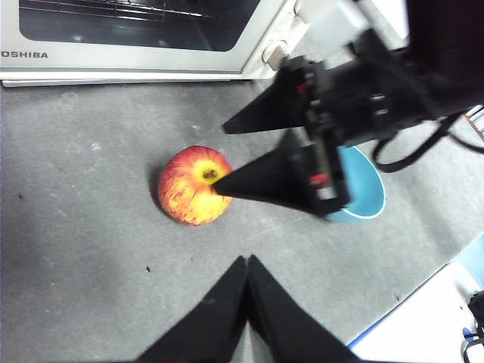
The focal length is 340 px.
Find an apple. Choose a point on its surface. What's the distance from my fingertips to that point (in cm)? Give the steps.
Where the fingertips would meet: pixel (250, 264), depth ≈ 12.3 cm
Apple: pixel (189, 198), depth ≈ 31.2 cm
Ahead = object depth − fingertip depth = 31.2 − 12.3 = 18.9 cm
Right of the fingertips ≈ -5.4 cm
Down from the fingertips ≈ -1.5 cm
Total distance = √(ahead² + right² + down²) = √(18.9² + (-5.4)² + (-1.5)²) = 19.7 cm
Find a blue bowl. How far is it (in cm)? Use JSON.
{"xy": [364, 181], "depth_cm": 48.1}
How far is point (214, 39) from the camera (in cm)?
39.8
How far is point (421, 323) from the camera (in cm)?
44.8
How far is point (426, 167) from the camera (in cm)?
66.9
